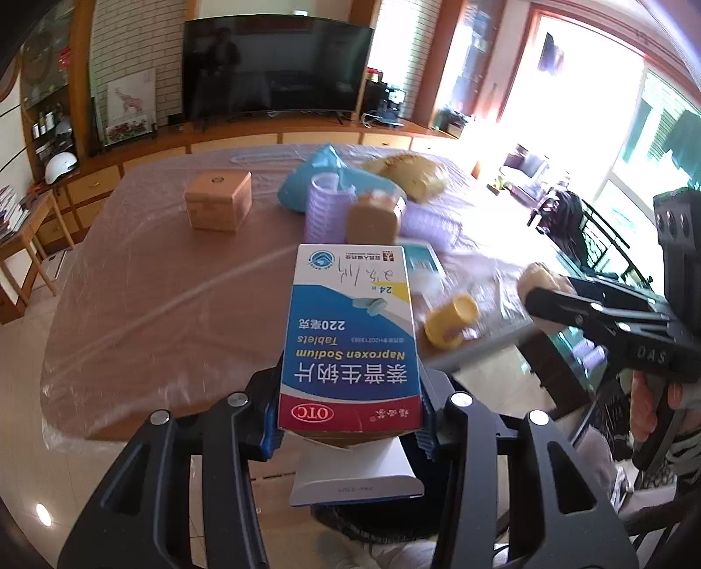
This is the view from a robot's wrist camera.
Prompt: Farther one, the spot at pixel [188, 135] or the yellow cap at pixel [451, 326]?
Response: The spot at pixel [188, 135]

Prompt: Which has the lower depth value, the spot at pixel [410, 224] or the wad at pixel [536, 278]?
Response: The wad at pixel [536, 278]

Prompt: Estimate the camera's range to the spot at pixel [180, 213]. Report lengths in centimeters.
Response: 26.7 centimeters

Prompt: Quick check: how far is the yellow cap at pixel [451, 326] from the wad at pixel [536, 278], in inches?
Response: 2.9 inches

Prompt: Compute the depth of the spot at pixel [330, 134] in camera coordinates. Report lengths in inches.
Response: 63.1 inches

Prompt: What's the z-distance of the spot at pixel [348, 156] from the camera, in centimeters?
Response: 44.4 centimeters

